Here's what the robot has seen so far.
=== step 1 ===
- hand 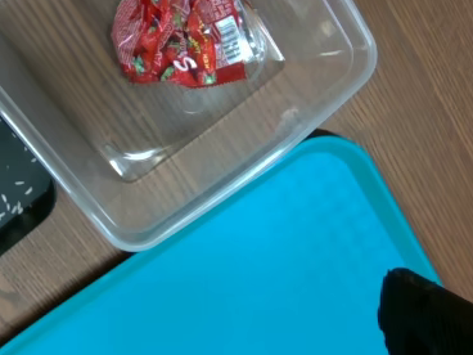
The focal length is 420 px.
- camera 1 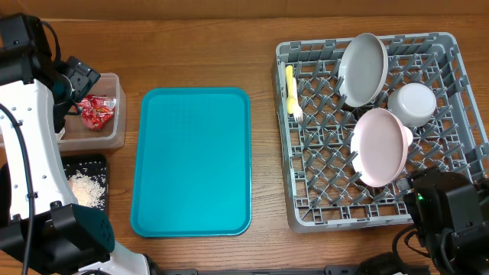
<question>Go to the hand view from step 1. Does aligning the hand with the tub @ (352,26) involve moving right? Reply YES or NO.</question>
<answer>YES.</answer>
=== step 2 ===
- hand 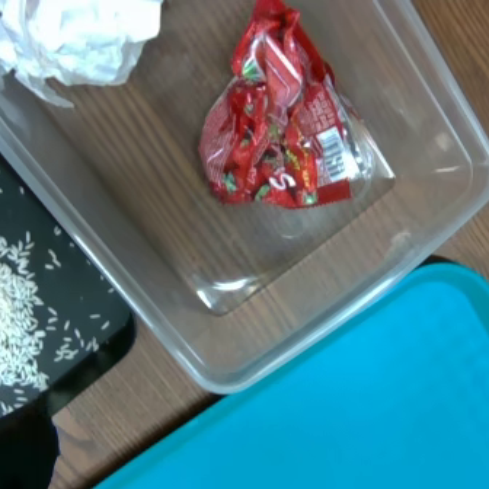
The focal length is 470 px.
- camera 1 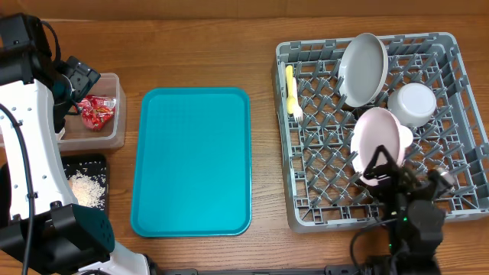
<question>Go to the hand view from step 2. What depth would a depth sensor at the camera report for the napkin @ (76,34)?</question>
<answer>21.5 centimetres.</answer>
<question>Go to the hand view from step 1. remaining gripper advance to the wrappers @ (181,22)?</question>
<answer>22.0 centimetres.</answer>
